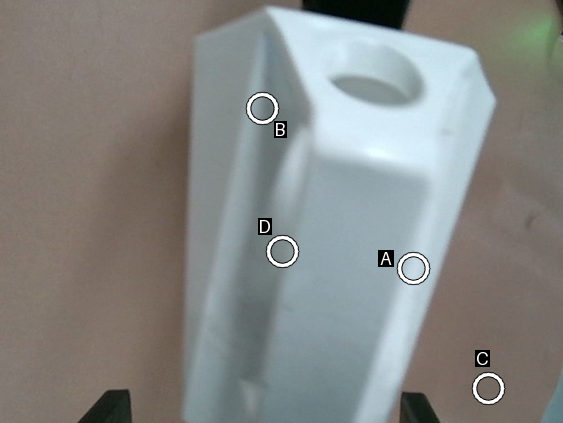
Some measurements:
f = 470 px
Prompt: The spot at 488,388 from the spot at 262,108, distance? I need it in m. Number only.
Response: 0.634

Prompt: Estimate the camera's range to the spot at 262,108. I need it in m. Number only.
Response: 0.181

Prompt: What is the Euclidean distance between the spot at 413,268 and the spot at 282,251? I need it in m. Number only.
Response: 0.046

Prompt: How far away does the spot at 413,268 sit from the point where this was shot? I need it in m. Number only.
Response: 0.160

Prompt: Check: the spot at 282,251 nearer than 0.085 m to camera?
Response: nope

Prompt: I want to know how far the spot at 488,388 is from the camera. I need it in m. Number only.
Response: 0.651

